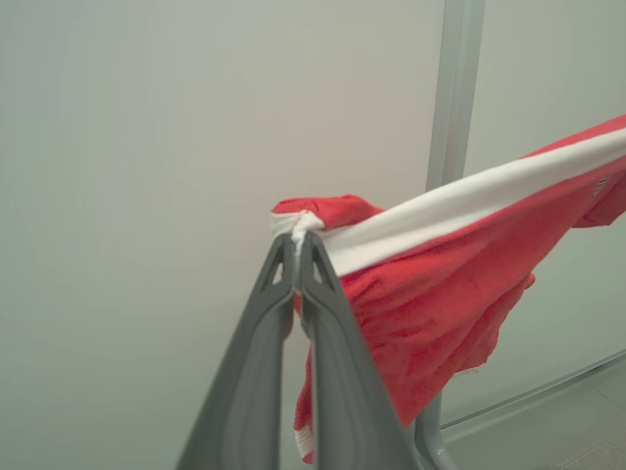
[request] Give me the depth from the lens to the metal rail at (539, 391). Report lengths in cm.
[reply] 69.9 centimetres
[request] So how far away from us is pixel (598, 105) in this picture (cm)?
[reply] 51.9 centimetres
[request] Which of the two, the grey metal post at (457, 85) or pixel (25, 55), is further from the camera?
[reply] the grey metal post at (457, 85)
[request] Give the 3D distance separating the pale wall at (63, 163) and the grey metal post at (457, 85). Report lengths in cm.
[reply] 46.1 centimetres
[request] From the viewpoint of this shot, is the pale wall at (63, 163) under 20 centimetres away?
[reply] no
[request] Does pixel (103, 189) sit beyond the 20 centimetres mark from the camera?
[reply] yes
